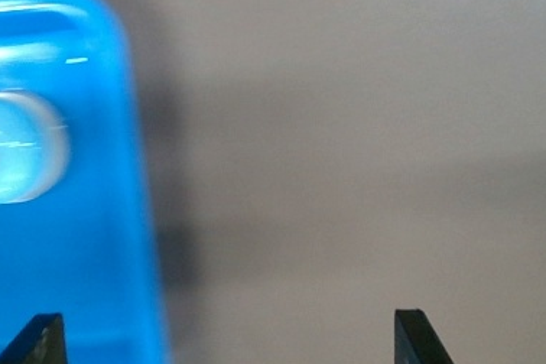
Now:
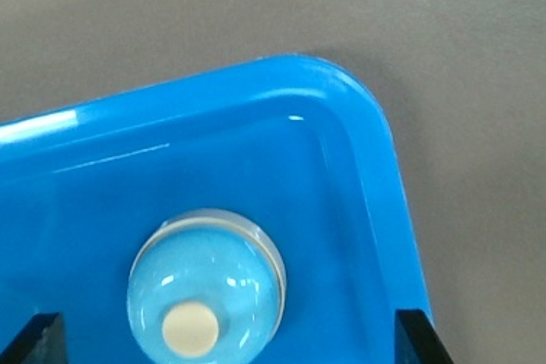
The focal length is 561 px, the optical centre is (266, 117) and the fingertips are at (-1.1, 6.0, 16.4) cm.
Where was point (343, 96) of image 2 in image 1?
[93, 15]
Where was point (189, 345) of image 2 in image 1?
out of view
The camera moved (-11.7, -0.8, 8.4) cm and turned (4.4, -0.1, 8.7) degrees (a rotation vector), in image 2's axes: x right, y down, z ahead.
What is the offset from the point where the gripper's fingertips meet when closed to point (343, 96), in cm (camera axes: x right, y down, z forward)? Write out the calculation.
In image 1: (93, 15)
Lens distortion: small
Corrected for the turn = (93, 15) rotated by (-4.4, 0.1, -8.7) degrees = (86, 86)
Shift in x = 86 - 343 = -257 px
Pixels from centre = 86 - 266 = -180 px
Depth = (focal length * move right - pixels from centre * move ahead) / shift = (561 * (-11.7) - (-180) * 8.4) / (-257) = (-6563.7 - (-1512)) / (-257) = -5051.7 / (-257) = 19.7 cm
Right of the camera = (x - centre x) * depth / focal length = (343 - 266) * 19.7 / 561 = 2.7 cm
Down from the camera = (y - centre y) * depth / focal length = (96 - 117) * 19.7 / 561 = -0.7 cm
From the fingertips = (right, down, depth) - fingertips = (2.7, -0.7, 19.7) - (-1.1, 6.0, 16.4) = (3.8, -6.7, 3.3) cm
Would closing now pinch that exact spot? no
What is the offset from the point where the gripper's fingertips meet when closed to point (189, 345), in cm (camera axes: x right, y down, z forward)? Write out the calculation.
In image 1: out of view, so can't triangulate
Estimated depth ≈ 19.6 cm
Right of the camera = (x - centre x) * depth / focal length = (189 - 266) * 19.6 / 561 = -2.7 cm
Down from the camera = (y - centre y) * depth / focal length = (345 - 117) * 19.6 / 561 = 8.0 cm
From the fingertips = (right, down, depth) - fingertips = (-2.7, 8.0, 19.6) - (-1.1, 6.0, 16.4) = (-1.6, 2.0, 3.2) cm
Would closing now pinch that exact spot? no
